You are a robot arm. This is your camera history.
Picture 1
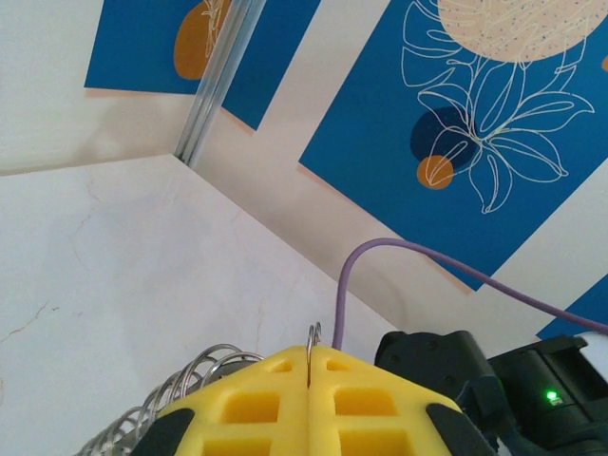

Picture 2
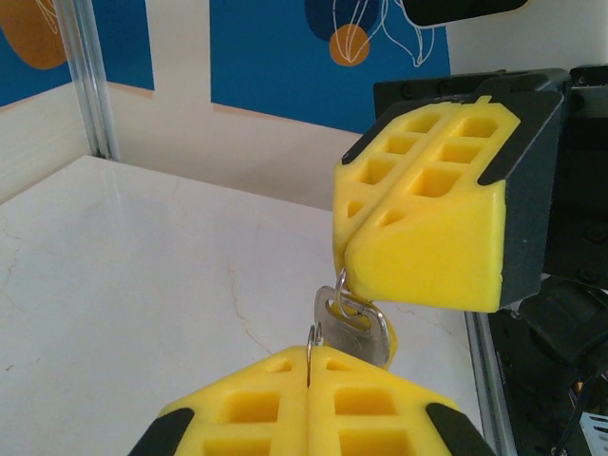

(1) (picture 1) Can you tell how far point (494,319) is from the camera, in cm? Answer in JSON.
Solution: {"value_cm": 68.4}
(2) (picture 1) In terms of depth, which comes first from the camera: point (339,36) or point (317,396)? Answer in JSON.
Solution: {"value": "point (317,396)"}
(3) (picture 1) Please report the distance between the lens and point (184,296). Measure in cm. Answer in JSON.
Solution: {"value_cm": 49.6}
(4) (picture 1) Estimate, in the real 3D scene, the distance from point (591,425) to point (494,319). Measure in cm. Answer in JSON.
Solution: {"value_cm": 48.4}
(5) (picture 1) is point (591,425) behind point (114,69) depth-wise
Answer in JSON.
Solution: {"value": false}
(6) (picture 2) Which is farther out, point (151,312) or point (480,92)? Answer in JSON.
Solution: {"value": "point (151,312)"}
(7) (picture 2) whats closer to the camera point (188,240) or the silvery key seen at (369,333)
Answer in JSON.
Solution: {"value": "silvery key seen at (369,333)"}
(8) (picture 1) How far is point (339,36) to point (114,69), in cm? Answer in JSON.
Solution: {"value_cm": 38.0}
